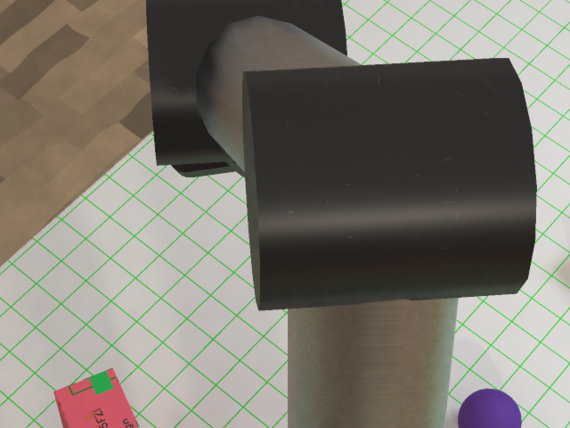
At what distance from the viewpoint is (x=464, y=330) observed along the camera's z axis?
100.5cm

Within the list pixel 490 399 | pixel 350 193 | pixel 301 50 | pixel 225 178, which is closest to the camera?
pixel 350 193

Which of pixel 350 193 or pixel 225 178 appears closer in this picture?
pixel 350 193

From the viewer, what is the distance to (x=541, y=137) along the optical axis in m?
1.10

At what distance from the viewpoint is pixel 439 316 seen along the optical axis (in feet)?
1.67

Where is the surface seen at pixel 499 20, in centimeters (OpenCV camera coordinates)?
(17.8, -16.1, 116.1)

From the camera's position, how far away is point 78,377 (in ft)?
3.21

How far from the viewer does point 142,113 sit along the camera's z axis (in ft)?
6.95

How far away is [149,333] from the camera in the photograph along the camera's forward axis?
3.270 feet

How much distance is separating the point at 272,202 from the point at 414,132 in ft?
0.17

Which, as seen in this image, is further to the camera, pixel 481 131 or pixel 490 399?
pixel 490 399

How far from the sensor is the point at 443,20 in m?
1.16

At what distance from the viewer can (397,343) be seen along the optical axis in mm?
506

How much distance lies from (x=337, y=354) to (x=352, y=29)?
670mm

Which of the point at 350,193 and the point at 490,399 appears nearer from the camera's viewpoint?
the point at 350,193

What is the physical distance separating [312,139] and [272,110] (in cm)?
1.8

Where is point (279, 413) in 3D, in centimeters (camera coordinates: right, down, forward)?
(-0.4, 13.7, 96.6)

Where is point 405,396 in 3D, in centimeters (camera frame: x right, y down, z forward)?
(4.5, 6.9, 52.7)

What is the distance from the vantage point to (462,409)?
36.94 inches

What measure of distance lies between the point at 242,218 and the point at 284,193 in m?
0.60

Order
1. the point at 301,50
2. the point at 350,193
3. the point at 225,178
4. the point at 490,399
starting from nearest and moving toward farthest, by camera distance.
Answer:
the point at 350,193 < the point at 301,50 < the point at 490,399 < the point at 225,178

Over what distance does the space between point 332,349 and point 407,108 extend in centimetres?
10.1
